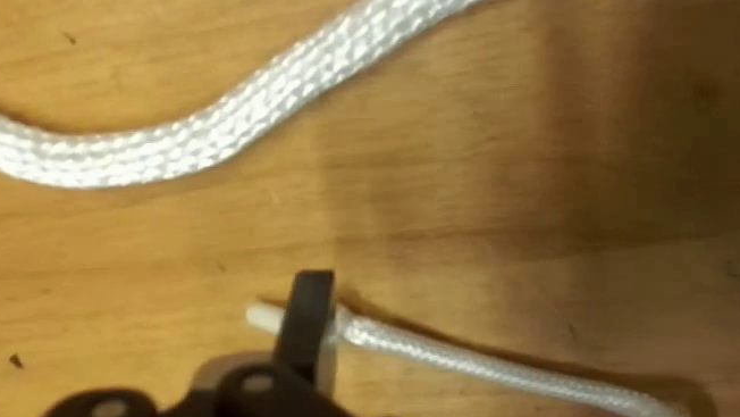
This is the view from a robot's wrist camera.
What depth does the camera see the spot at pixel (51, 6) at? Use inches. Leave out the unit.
8.4
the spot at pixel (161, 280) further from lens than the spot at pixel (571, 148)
yes
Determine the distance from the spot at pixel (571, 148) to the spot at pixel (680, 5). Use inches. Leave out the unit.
1.5
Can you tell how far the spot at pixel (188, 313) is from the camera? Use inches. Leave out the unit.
9.0
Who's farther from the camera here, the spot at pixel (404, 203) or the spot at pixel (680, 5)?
spot at pixel (404, 203)
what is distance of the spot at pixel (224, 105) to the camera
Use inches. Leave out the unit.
8.1
